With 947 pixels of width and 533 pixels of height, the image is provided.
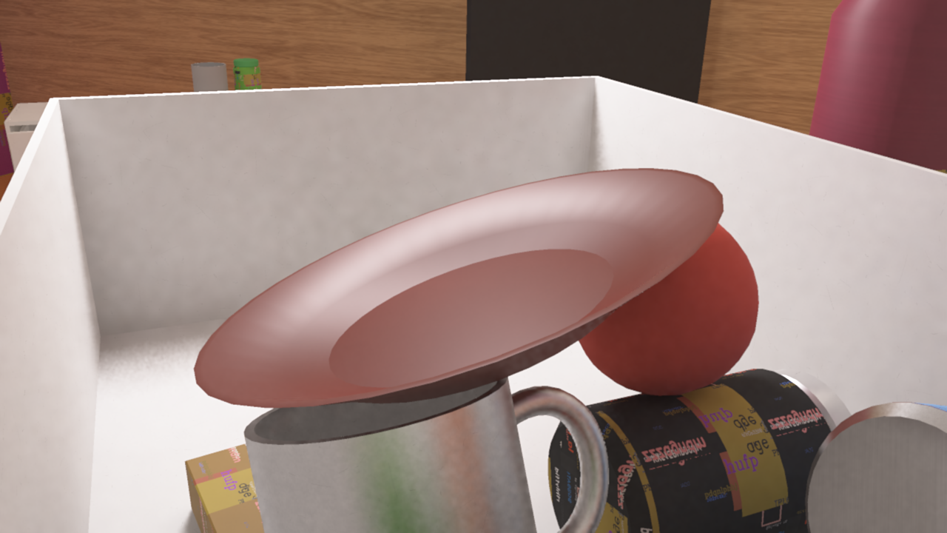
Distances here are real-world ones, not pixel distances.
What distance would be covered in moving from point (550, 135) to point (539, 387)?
400mm

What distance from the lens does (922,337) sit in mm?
381

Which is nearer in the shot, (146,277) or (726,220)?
(726,220)

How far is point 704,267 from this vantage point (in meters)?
0.302

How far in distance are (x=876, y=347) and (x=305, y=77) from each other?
2.985m

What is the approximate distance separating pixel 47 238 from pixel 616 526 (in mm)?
288

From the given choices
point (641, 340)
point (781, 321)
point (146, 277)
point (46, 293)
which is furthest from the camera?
point (146, 277)

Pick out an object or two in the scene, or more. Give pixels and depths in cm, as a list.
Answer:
- jar [706, 456]: 31.1 cm

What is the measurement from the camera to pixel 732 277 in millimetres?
305

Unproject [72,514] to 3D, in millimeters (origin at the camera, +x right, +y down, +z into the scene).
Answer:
(-171, 105, 328)

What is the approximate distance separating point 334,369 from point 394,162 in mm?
335

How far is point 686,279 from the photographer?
0.299 metres

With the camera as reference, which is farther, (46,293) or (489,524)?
(46,293)

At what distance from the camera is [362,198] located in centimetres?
58.7

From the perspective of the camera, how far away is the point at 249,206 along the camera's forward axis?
0.556 meters

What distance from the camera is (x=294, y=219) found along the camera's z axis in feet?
1.877

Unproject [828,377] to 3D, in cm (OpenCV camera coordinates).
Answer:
(20.3, 6.3, 44.0)

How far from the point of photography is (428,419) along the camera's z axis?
201 mm
